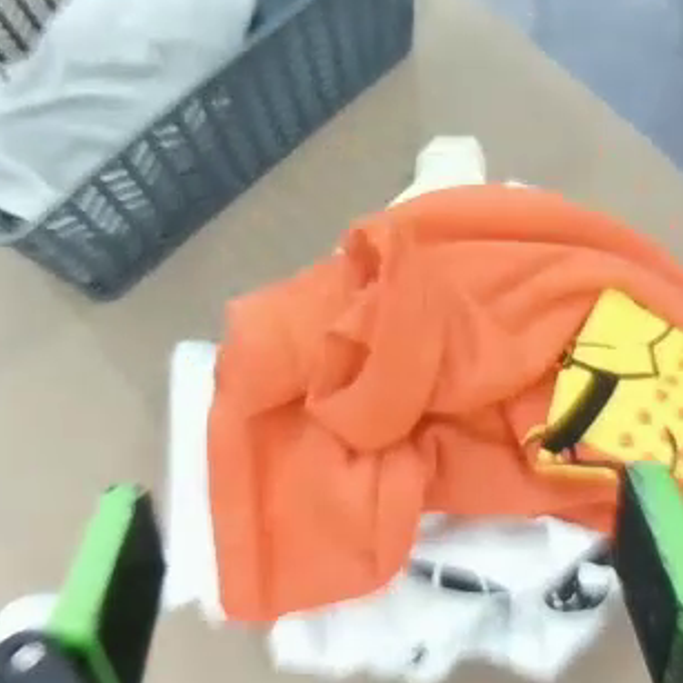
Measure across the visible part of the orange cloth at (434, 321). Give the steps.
Real size ≈ 14.3 cm
Edges: (404, 205), (486, 514)
Size in pixels = sqrt((486 - 404)^2 + (514 - 205)^2) = 320 px
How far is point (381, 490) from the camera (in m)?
0.317
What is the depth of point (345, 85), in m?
0.507
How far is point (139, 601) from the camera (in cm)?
12.2
